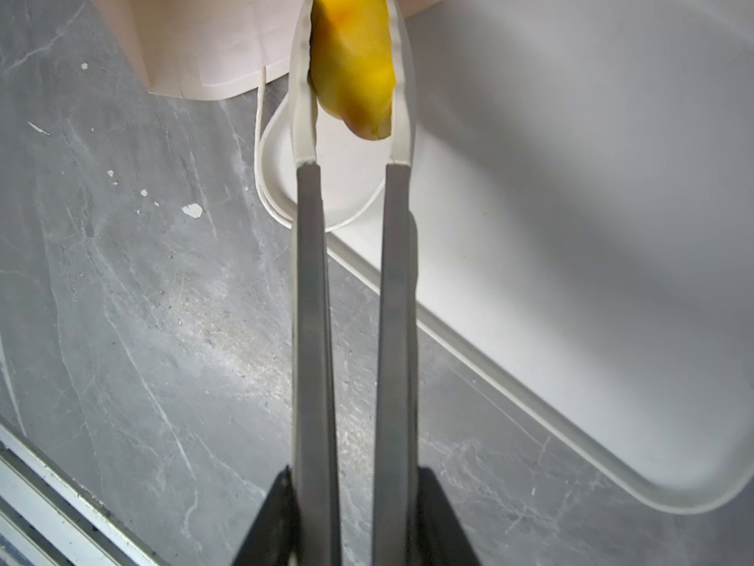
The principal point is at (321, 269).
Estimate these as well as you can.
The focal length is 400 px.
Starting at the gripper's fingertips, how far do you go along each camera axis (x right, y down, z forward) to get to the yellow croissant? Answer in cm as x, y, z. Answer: (0.1, -12.6, 5.2)
